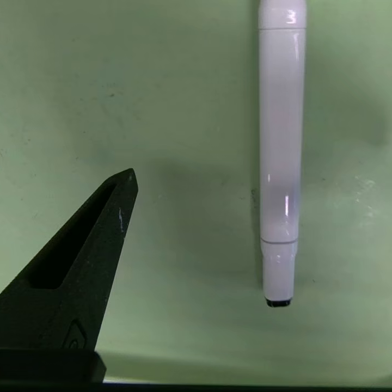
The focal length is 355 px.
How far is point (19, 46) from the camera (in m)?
0.132
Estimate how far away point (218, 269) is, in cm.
17.2
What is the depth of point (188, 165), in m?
0.150
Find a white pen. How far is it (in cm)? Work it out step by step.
Position in the image: (282, 137)
Edge pixels: (259, 153), (301, 153)
Size in the image = 301 - 259 = 42 px
Physical size: about 1.5 cm
Distance from the camera = focal length * physical size / size in the image = 355 * 1.5 / 42 = 12.7 cm
